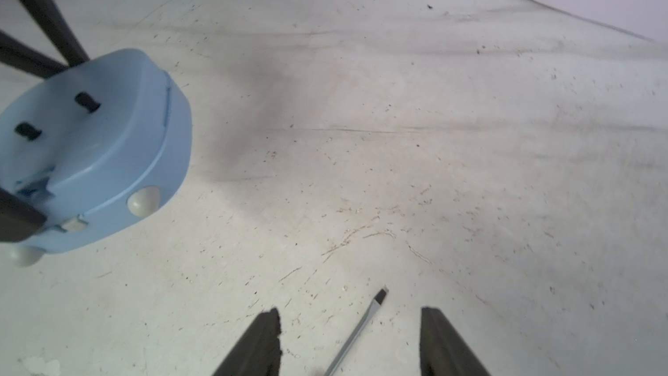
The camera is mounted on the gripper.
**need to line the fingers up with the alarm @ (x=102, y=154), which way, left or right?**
left

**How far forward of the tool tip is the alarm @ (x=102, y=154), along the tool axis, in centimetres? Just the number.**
4.6

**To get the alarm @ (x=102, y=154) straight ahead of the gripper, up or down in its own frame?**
up

